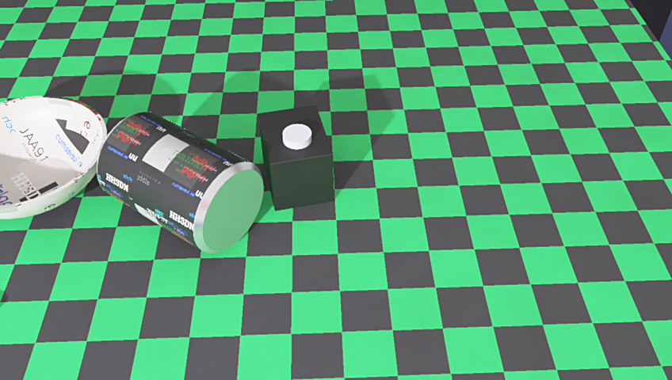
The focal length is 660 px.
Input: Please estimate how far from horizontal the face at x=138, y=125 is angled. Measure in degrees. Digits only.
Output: 2
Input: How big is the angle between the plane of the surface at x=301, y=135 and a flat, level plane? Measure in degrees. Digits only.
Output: 0
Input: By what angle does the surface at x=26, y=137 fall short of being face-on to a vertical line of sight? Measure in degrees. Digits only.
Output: 43
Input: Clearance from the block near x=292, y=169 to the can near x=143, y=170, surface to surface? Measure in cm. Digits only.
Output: 0.7
